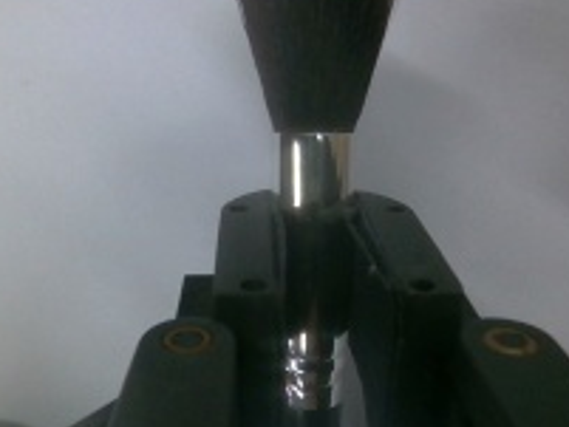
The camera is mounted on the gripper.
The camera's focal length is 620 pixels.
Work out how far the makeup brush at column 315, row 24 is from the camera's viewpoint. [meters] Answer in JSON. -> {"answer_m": 0.077}
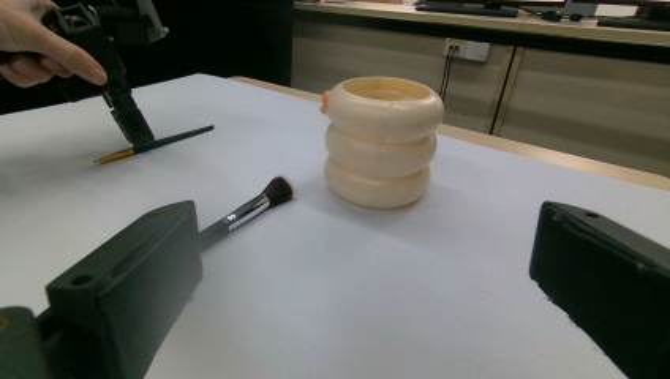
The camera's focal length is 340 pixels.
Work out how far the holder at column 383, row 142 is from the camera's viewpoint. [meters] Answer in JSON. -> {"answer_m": 0.278}
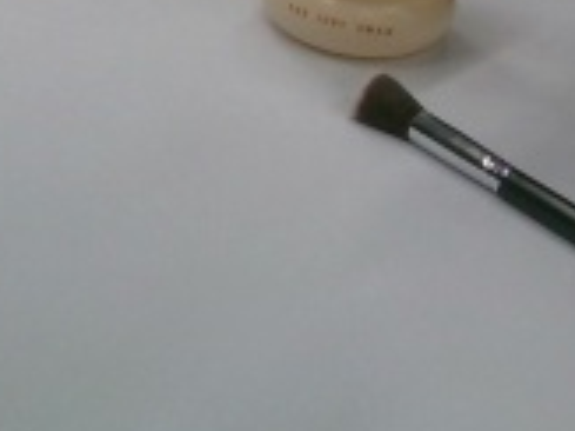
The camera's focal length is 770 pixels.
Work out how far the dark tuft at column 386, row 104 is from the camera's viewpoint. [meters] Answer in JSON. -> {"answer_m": 0.326}
